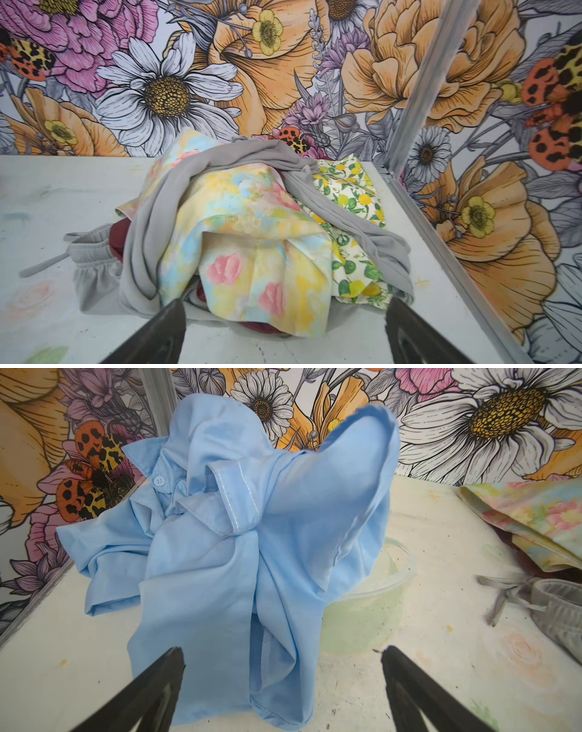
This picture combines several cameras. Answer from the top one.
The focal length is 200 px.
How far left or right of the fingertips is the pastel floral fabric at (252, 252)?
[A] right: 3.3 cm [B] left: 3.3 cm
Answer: B
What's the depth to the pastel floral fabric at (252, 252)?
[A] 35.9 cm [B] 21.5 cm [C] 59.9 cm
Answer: B
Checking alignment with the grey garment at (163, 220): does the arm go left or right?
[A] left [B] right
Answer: A
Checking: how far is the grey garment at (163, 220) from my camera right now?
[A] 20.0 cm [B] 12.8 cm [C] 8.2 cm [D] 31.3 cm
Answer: A
